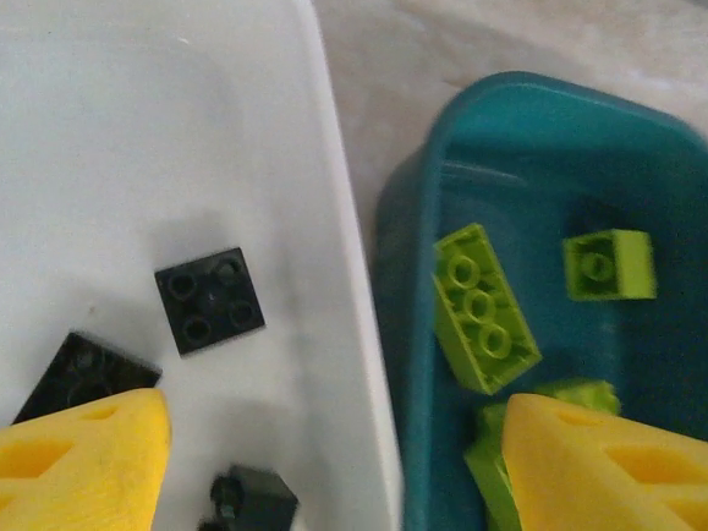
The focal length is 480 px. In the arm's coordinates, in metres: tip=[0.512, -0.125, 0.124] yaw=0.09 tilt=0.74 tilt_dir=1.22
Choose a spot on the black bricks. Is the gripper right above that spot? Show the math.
Black bricks: pixel (209, 299)
Spot straight below the gripper: (241, 378)
Error right in the image ≈ -0.016 m
Error up in the image ≈ 0.029 m
Image right, in the arm's axes = (cos(yaw), sin(yaw)) = (cos(0.09), sin(0.09)) = (0.996, 0.090)
Image up, in the arm's axes = (-sin(yaw), cos(yaw)) = (-0.090, 0.996)
Move = error right × image right + error up × image up = -0.016 × (0.996, 0.090) + 0.029 × (-0.090, 0.996) = (-0.019, 0.027) m
Target = tip + move = (0.512, -0.125) + (-0.019, 0.027) = (0.493, -0.098) m
Length of the move = √((-0.019)² + 0.027²) = 0.033 m
Lined up (within 0.02 m)? 0.033 ≥ 0.02, so no
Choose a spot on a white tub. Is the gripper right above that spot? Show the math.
White tub: pixel (97, 103)
Spot straight below the gripper: (241, 378)
Error right in the image ≈ -0.060 m
Error up in the image ≈ 0.103 m
Image right, in the arm's axes = (cos(yaw), sin(yaw)) = (cos(0.09), sin(0.09)) = (0.996, 0.090)
Image up, in the arm's axes = (-sin(yaw), cos(yaw)) = (-0.090, 0.996)
Move = error right × image right + error up × image up = -0.060 × (0.996, 0.090) + 0.103 × (-0.090, 0.996) = (-0.069, 0.097) m
Target = tip + move = (0.512, -0.125) + (-0.069, 0.097) = (0.443, -0.028) m
Length of the move = √((-0.069)² + 0.097²) = 0.119 m
Lined up (within 0.02 m)? 0.119 ≥ 0.02, so no
